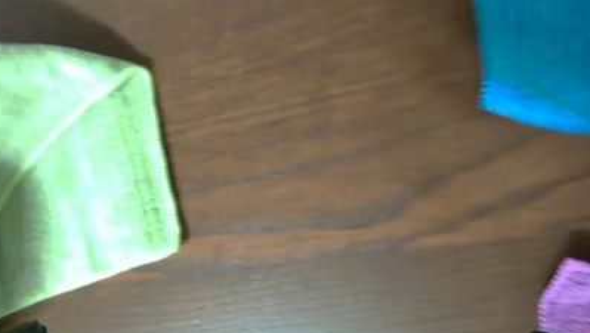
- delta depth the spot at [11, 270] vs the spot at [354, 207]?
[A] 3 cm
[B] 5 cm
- [B] 5 cm
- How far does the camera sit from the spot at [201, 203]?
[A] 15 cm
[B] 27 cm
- [B] 27 cm
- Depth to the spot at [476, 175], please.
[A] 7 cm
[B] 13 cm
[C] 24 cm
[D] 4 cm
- [C] 24 cm
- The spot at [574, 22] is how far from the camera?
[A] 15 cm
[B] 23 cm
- [B] 23 cm
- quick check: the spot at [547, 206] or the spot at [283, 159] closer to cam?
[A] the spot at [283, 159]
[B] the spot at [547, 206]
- [B] the spot at [547, 206]
